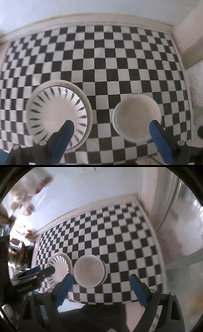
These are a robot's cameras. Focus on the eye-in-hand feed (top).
the surface at x=175, y=153 distance to camera - 5.2 centimeters
viewer distance to the plate at x=58, y=112 - 28.8 centimeters
depth at the checked cloth at x=103, y=57 - 37.5 centimeters
